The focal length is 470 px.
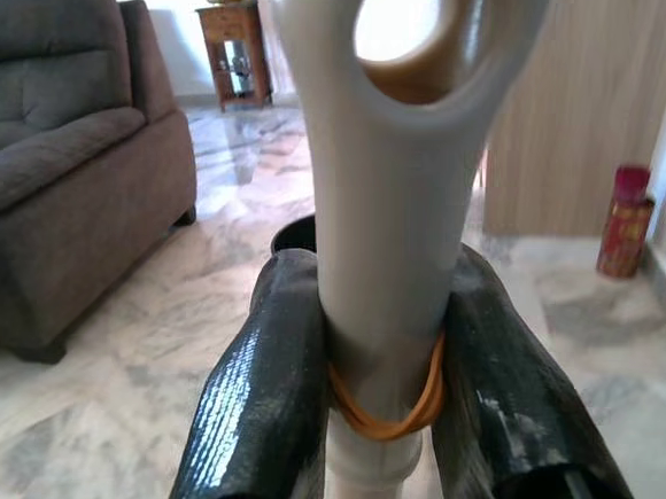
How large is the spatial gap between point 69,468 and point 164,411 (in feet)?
0.72

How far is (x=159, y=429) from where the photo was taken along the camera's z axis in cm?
110.6

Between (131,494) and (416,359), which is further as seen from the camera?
(131,494)

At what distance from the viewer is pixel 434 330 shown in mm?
73

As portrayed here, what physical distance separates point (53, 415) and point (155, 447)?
314 mm

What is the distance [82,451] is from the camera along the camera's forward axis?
108.2 cm

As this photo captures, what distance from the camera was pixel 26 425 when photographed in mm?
1161

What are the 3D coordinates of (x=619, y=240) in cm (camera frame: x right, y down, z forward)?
(79.1, -2.6, 128.1)

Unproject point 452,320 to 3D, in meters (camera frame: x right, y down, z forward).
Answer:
(0.019, 0.011, 0.074)

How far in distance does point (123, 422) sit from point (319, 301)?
1.24m

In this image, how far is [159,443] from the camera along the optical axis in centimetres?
107.4

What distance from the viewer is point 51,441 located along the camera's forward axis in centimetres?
111.5

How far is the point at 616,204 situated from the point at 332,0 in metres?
1.42

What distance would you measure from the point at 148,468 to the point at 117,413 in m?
0.20

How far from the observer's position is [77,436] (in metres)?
1.12

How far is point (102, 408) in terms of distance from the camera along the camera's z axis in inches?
46.26

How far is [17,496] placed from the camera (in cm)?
101.7

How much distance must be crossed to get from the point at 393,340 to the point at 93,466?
1.21 m

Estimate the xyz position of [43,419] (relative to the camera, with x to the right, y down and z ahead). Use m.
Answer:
(-0.716, 0.419, 1.173)
